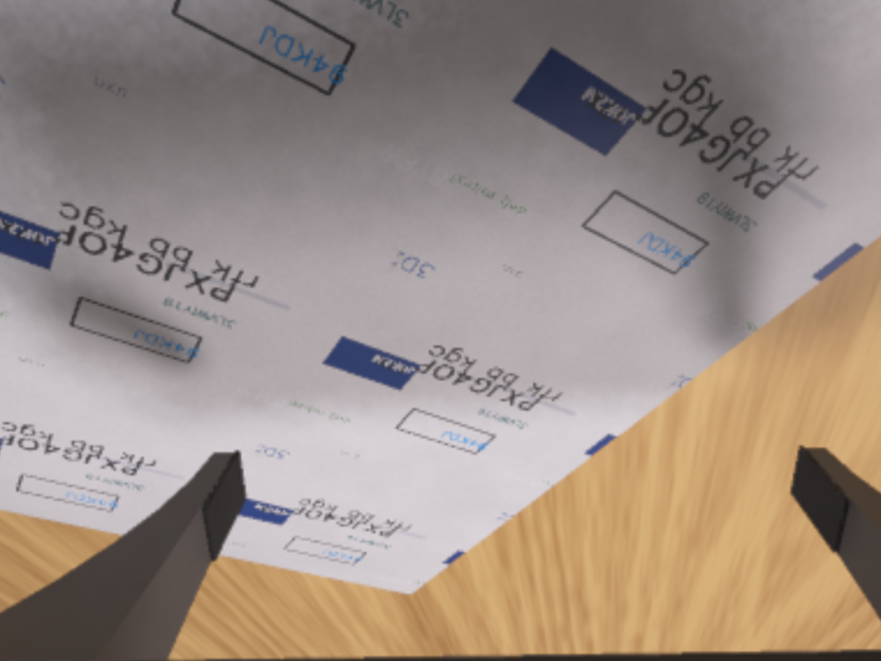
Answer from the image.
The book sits 0.070 meters from the gripper's fingertips.
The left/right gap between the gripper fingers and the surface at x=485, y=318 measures 0.007 meters to the left.
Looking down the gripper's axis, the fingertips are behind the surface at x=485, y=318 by 0.012 meters.
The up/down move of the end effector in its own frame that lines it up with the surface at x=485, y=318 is 0.027 meters up.
